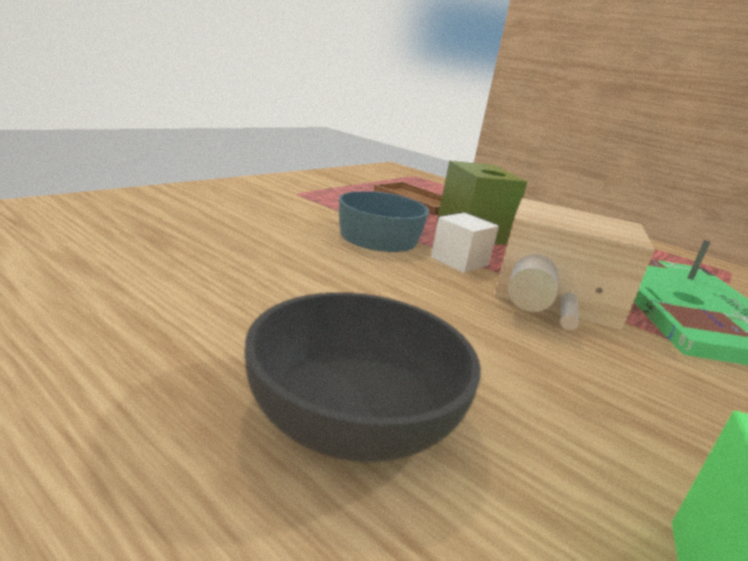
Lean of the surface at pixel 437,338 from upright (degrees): 7°
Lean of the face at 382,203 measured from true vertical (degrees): 7°
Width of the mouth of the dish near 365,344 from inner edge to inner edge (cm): 9.5 centimeters
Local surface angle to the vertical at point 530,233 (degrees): 0°
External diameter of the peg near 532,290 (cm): 3.1 centimeters
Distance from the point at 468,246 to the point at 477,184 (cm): 8.3 centimeters
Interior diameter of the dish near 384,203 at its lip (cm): 7.6 centimeters
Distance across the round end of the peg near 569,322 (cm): 1.1 centimeters
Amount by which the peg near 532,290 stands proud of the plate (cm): 3.0 centimeters
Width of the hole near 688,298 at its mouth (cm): 2.3 centimeters
